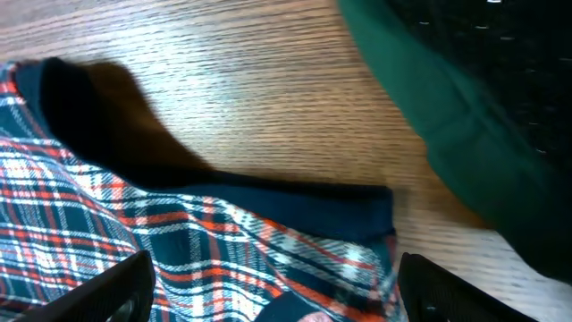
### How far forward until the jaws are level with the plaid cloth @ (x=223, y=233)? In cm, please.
About 5.0 cm

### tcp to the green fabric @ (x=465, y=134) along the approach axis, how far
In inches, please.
About 1.1 in

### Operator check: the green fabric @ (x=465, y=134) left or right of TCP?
Right

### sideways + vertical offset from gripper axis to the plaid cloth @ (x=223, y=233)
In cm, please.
Left 3.1 cm and down 2.7 cm

